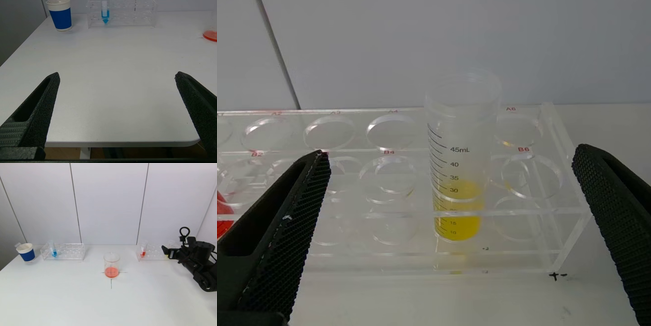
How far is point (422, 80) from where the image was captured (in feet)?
1.00

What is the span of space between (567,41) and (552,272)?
7.72 inches

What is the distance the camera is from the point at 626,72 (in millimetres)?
307

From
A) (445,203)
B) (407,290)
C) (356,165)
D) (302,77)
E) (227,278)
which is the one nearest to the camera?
(227,278)

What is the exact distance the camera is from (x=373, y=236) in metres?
0.21

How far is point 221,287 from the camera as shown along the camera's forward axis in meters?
0.07

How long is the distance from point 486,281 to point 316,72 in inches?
9.04

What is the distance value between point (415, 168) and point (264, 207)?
0.16 metres

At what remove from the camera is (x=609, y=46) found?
0.29 m

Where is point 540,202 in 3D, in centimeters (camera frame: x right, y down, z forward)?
(7.5, 2.8, 22.9)

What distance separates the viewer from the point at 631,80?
313 millimetres

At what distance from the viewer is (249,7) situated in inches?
9.89

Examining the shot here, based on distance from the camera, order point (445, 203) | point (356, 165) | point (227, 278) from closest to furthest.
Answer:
point (227, 278) → point (445, 203) → point (356, 165)

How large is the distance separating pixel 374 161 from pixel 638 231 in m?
0.19

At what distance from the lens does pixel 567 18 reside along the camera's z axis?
0.27m

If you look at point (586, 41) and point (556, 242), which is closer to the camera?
point (556, 242)

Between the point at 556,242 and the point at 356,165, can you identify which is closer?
the point at 556,242

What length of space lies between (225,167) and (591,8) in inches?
11.97

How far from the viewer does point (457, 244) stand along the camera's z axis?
0.695 ft

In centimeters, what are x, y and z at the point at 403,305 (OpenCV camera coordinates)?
(-1.8, 8.5, 19.0)

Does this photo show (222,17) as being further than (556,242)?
Yes

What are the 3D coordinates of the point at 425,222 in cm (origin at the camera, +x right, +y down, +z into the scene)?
(-0.6, 3.9, 21.3)

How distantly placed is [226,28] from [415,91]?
167 mm
